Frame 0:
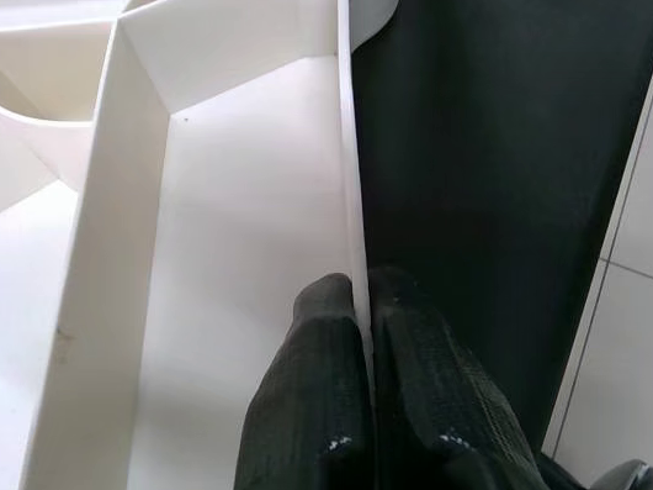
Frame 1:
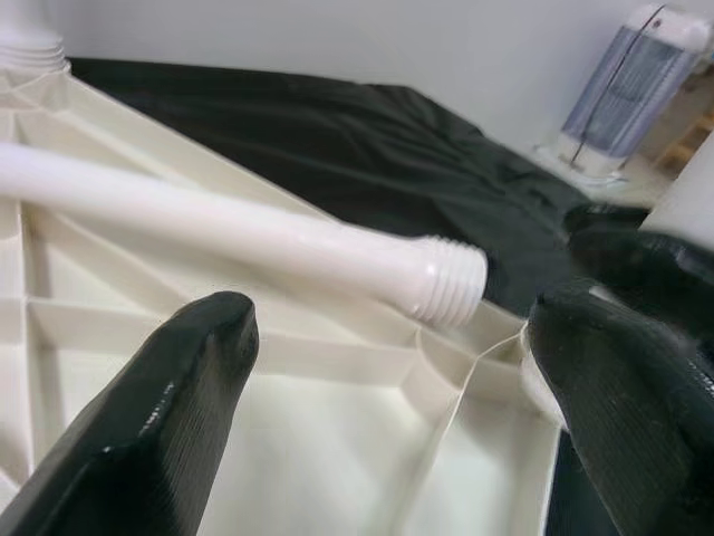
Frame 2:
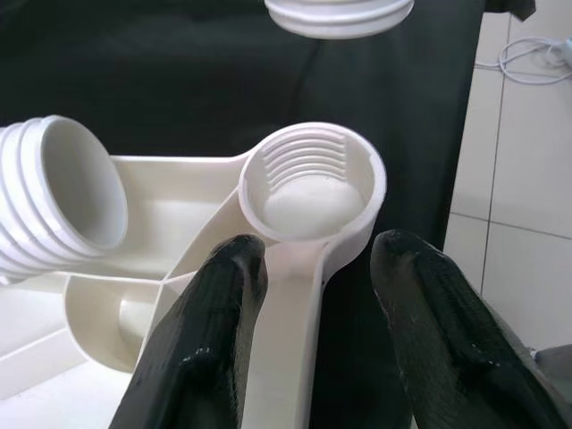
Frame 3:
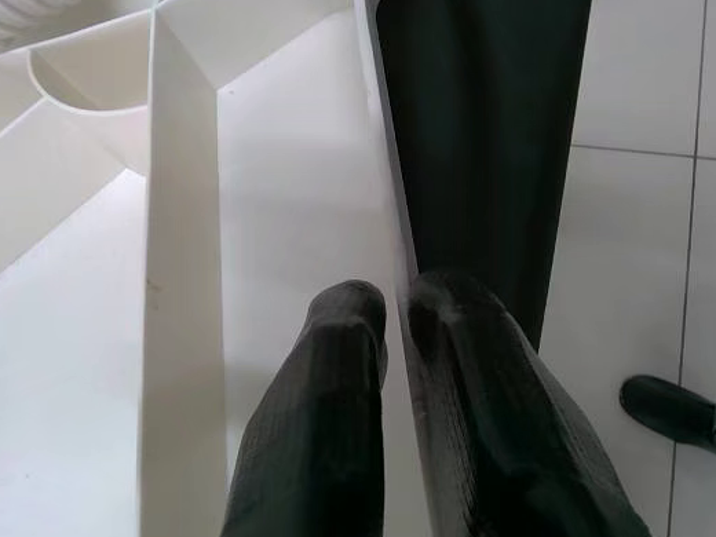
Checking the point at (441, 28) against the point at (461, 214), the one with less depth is the point at (461, 214).
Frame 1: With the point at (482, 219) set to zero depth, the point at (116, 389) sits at -43.8 centimetres.
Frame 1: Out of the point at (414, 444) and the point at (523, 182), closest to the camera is the point at (414, 444).
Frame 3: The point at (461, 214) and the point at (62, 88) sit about 12.9 centimetres from each other.
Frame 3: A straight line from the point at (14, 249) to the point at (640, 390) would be 76.3 centimetres long.
